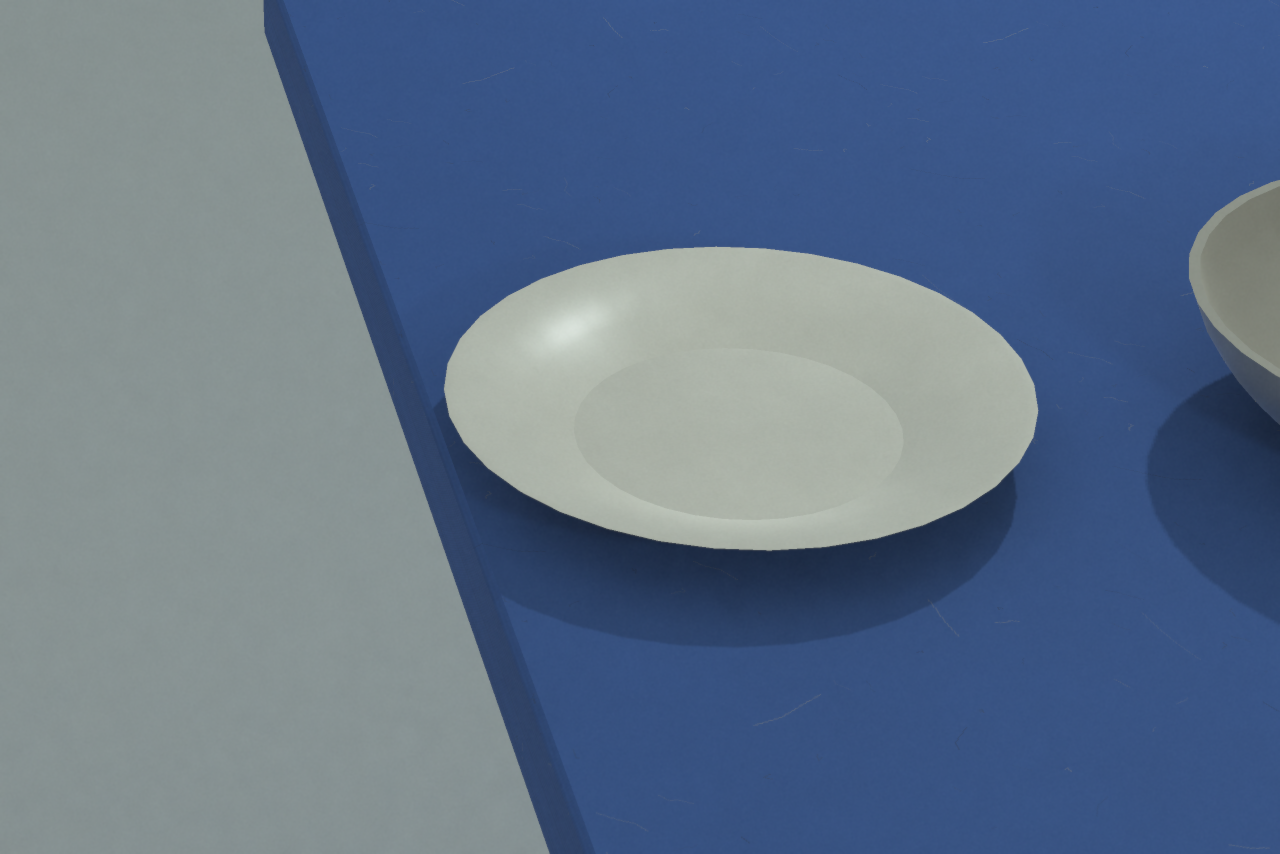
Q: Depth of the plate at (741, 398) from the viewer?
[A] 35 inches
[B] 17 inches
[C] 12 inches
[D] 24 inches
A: [A] 35 inches
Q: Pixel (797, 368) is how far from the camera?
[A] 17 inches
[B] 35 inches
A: [B] 35 inches
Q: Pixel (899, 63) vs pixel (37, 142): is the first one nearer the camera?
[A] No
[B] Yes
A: [B] Yes
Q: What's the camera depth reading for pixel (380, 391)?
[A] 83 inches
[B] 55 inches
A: [A] 83 inches
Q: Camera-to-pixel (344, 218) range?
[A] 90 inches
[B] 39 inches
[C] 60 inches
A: [B] 39 inches
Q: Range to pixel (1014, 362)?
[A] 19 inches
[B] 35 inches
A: [B] 35 inches
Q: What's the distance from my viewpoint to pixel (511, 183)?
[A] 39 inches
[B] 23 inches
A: [A] 39 inches
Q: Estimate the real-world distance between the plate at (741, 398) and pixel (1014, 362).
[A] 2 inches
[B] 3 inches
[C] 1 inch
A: [B] 3 inches
